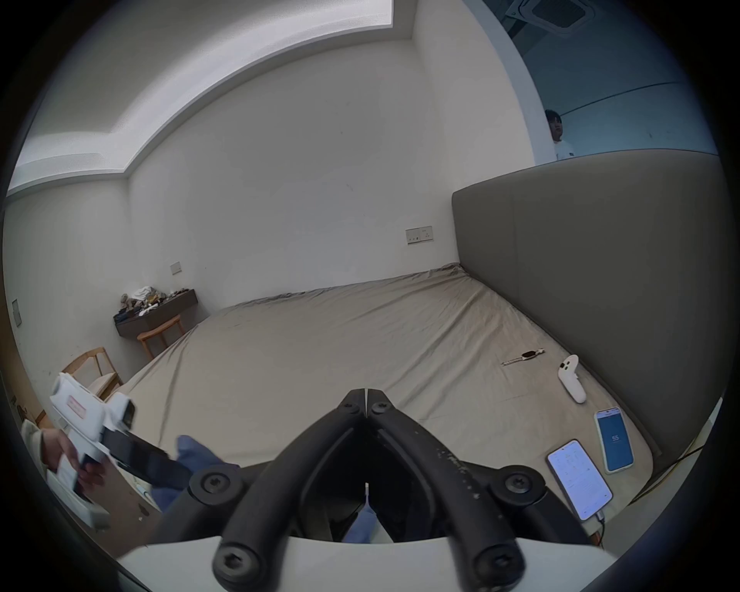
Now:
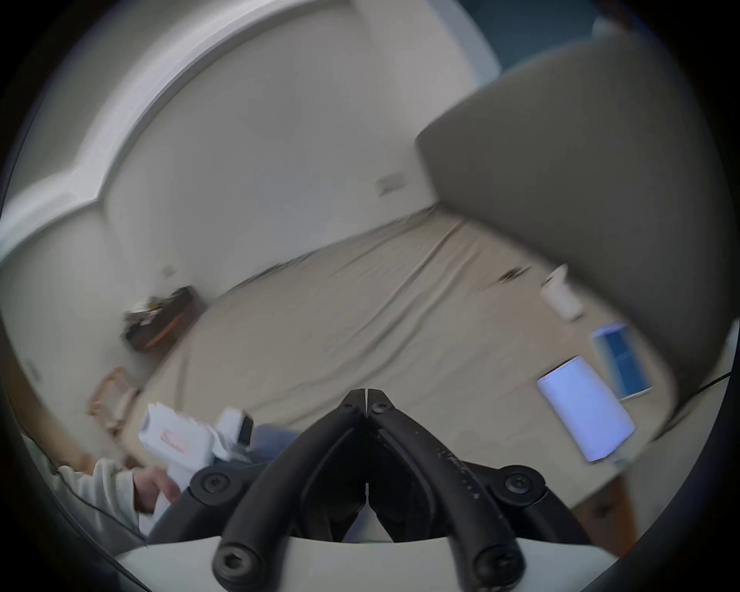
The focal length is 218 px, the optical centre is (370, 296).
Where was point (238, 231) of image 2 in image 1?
[258, 249]
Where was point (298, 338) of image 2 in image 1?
[315, 384]
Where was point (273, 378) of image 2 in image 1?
[287, 421]
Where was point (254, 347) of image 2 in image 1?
[263, 380]
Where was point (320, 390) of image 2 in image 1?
hidden
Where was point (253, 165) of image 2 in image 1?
[287, 188]
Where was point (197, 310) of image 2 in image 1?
[197, 317]
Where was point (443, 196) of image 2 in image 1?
[463, 260]
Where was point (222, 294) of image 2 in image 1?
[226, 308]
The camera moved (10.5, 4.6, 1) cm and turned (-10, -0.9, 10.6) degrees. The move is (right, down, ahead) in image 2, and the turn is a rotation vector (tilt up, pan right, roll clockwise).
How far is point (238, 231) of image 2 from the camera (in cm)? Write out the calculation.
Same point in image 1: (258, 249)
Lens distortion: too large to triangulate
Depth ≈ 140.8 cm
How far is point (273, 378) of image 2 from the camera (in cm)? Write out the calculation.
Same point in image 1: (287, 421)
Lens distortion: too large to triangulate
Depth ≈ 50.0 cm
